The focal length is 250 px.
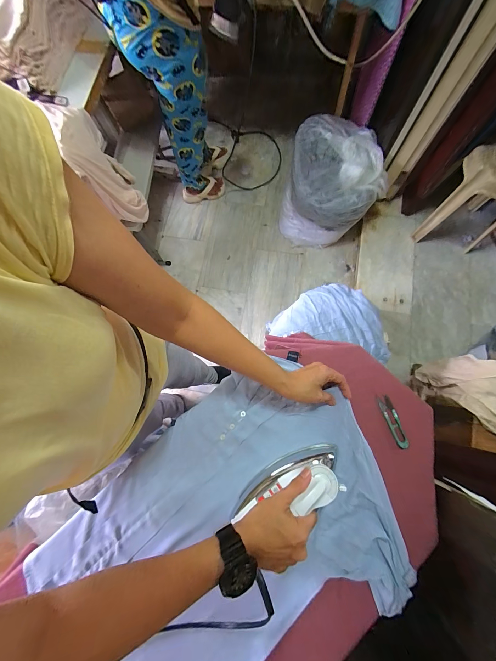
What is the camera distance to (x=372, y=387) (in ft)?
1.783

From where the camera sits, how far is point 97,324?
0.255 meters

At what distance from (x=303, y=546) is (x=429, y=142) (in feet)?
5.401

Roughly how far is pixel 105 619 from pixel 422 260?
177.8 centimetres

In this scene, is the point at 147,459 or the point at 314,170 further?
the point at 314,170

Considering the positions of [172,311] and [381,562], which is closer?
[172,311]

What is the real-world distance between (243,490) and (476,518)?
366 millimetres

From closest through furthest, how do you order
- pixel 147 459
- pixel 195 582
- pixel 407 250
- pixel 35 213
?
pixel 35 213, pixel 195 582, pixel 147 459, pixel 407 250

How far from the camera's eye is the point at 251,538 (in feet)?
1.083

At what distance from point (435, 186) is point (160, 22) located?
4.547 ft

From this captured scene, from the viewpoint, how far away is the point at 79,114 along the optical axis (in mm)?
876

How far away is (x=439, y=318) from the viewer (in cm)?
133.7

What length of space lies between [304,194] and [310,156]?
16.5 cm

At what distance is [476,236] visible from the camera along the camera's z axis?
1385mm

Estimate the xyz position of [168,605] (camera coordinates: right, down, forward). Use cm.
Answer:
(-8.5, 29.3, 27.1)

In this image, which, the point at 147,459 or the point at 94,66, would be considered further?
the point at 94,66

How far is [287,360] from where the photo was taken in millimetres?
549

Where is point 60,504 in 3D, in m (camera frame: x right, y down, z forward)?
(-0.636, 0.591, 0.859)

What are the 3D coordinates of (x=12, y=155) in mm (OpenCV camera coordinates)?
(-143, -106, 153)

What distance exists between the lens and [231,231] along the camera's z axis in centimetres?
156.1

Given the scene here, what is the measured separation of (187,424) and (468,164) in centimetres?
156.9

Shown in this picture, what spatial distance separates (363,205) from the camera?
1230 mm

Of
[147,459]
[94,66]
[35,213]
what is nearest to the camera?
[35,213]
